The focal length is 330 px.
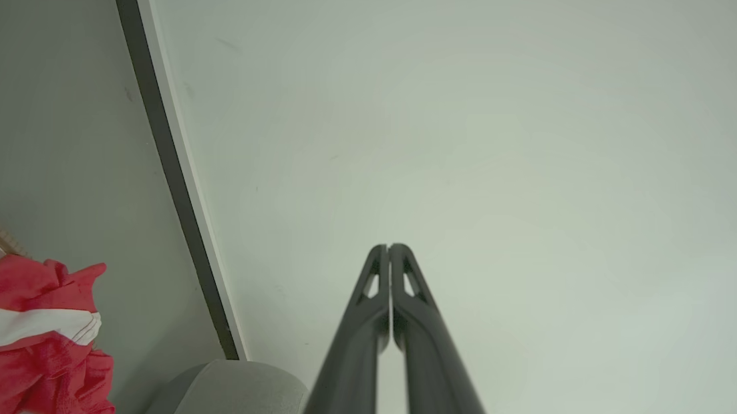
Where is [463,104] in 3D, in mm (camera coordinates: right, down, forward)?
(180, -194, 621)

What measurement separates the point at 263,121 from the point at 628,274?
35.66 inches

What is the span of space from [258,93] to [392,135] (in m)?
0.27

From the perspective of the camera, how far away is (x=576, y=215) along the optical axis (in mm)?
692

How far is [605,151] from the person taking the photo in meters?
0.63

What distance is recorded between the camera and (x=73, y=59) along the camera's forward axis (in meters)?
0.51

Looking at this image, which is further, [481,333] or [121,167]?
[481,333]

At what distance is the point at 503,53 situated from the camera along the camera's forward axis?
1.900ft

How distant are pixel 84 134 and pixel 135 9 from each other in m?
0.24

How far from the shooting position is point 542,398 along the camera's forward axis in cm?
94.3

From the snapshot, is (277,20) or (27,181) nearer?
(27,181)

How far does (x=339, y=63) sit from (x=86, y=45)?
0.41m

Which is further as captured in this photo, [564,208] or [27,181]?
[564,208]

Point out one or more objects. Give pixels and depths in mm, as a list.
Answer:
- clothing (20, 346): 312 mm
- seat (228, 407): 586 mm

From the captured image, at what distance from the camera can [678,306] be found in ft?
2.51

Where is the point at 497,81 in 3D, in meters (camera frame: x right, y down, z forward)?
(0.236, -0.231, 0.598)

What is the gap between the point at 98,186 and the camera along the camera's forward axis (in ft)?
1.84

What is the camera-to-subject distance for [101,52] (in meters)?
0.56
